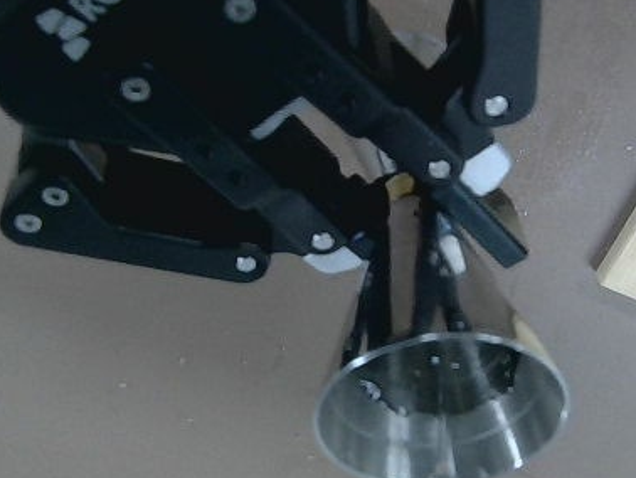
1. How far is the point at 360,453 from me, looking through this camera?
0.154m
2. Based on this photo, what's the distance between the point at 360,453 and the point at 310,337?
0.404m
3. Estimate depth: the point at 194,292.
0.555m
4. In this image, is the point at 310,337 over 0.3m away from the camera? (Y/N)
Y
